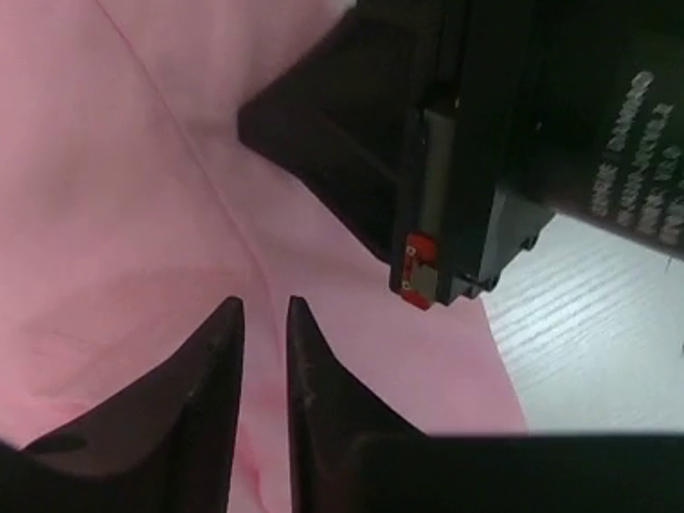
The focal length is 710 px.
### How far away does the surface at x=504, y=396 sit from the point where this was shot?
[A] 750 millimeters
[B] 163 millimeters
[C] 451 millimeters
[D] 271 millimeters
D

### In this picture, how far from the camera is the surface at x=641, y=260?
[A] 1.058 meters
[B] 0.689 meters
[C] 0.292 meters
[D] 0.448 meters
C

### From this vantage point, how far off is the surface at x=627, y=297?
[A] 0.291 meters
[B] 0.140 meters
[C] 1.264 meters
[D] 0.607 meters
A

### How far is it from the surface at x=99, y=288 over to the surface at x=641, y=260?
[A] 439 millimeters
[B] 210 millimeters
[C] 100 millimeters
B

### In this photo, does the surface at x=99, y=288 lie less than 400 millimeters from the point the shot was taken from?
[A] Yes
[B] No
A

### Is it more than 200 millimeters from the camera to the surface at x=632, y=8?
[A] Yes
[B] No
B

